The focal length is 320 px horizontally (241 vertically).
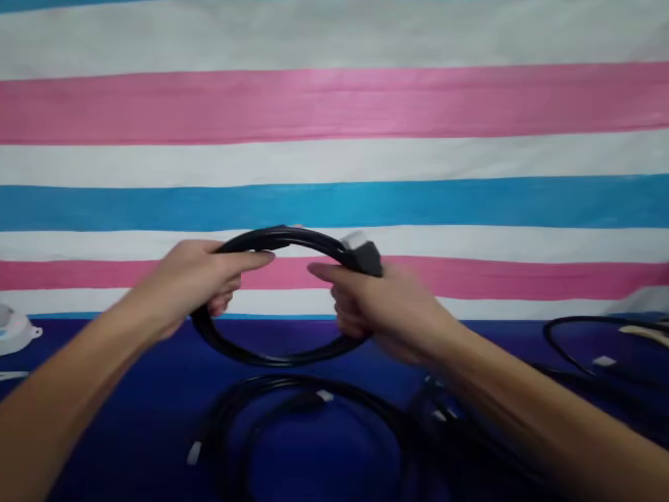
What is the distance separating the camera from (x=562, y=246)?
19.25 inches

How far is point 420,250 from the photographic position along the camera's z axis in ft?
1.533

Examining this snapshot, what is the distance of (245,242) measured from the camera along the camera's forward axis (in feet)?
0.719

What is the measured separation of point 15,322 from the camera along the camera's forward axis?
29.5 centimetres

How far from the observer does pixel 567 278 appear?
0.510 meters

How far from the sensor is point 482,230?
0.472m

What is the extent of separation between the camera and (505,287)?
1.629 ft

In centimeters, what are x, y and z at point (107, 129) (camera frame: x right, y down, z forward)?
(-20.8, -15.4, 26.7)

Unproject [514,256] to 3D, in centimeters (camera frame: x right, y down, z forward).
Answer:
(21.3, 1.1, 48.4)

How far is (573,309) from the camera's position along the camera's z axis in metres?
0.577

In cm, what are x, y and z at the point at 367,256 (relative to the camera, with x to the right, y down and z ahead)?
(2.0, 0.5, 22.8)

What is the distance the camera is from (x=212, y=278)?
0.591ft
